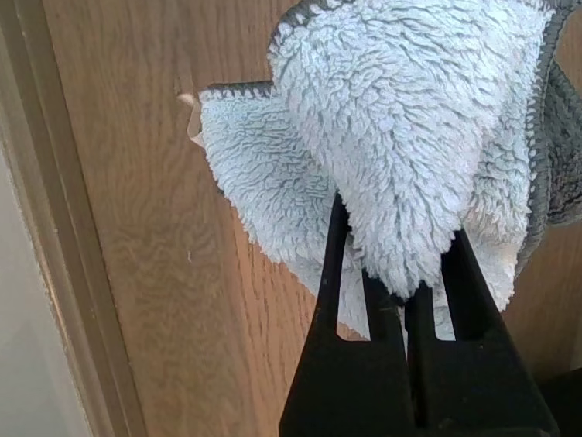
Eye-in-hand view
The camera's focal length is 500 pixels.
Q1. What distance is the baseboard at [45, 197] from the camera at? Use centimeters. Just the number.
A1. 47.7

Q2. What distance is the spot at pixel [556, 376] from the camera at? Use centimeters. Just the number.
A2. 51.3

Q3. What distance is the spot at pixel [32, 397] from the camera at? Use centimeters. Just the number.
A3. 49.0

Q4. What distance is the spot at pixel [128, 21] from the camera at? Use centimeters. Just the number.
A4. 43.6

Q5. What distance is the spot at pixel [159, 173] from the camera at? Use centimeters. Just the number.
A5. 50.1

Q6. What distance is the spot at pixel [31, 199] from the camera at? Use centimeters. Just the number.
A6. 46.3

